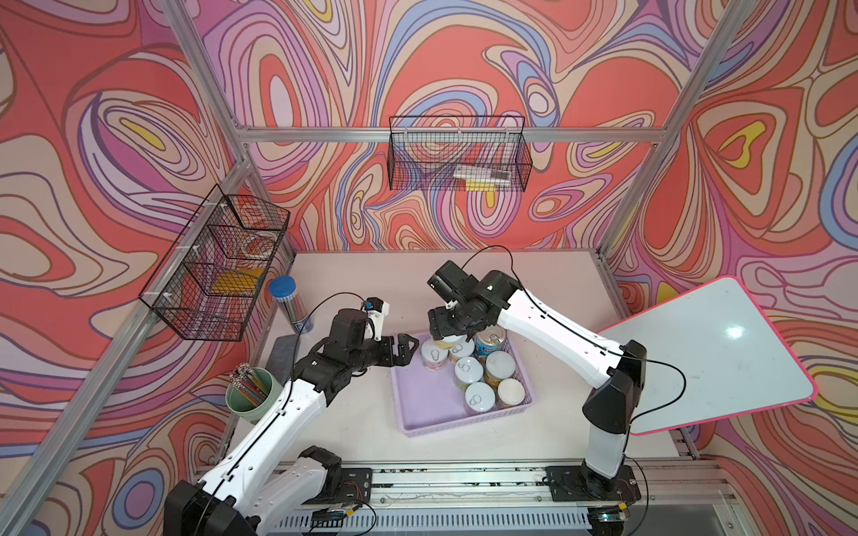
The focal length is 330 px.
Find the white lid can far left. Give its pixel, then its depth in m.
(469, 369), 0.873 m
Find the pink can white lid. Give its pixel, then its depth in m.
(479, 396), 0.827 m
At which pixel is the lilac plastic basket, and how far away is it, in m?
(433, 402), 0.874 m
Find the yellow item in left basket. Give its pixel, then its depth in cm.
(244, 281), 72.8 cm
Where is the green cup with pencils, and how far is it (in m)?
(244, 377), 0.740 m
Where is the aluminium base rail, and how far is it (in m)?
(495, 501), 0.743 m
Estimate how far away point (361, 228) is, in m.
1.187
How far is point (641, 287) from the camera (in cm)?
105.4
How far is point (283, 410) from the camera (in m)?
0.488
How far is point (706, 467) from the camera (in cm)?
79.4
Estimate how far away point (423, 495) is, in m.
0.741
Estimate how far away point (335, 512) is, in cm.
72.0
